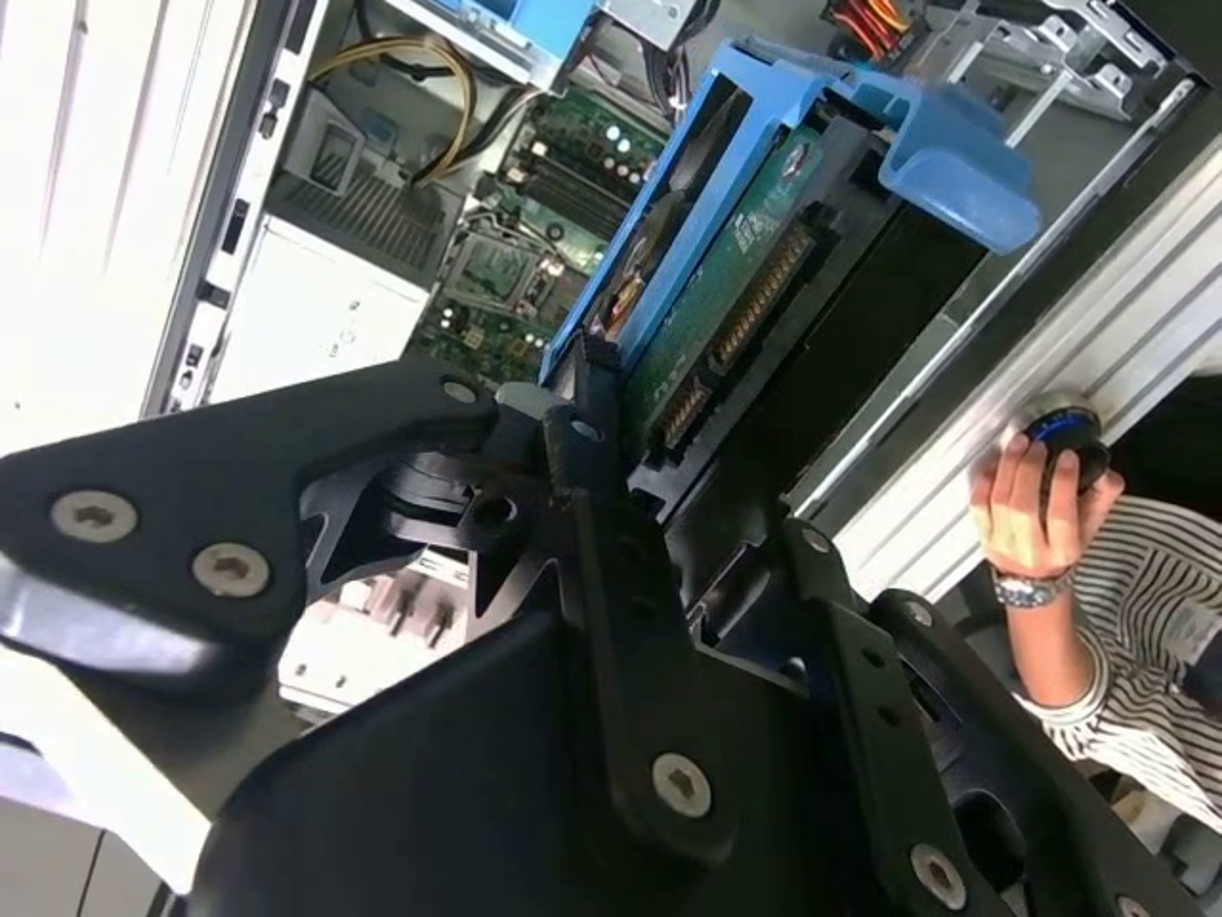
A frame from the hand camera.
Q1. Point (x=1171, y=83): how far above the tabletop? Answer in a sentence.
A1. Its height is 0.170 m.

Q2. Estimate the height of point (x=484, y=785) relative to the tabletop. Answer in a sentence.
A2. Its height is 0.464 m.

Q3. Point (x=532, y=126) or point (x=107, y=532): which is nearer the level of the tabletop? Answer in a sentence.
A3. It's point (x=532, y=126).

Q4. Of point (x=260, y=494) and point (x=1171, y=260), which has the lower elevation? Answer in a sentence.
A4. It's point (x=1171, y=260).

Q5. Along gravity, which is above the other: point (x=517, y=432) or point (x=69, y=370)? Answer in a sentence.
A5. Point (x=517, y=432) is higher.

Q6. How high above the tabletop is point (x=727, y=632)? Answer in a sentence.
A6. It's 0.419 m up.

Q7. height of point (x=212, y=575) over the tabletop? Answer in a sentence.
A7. Its height is 0.451 m.

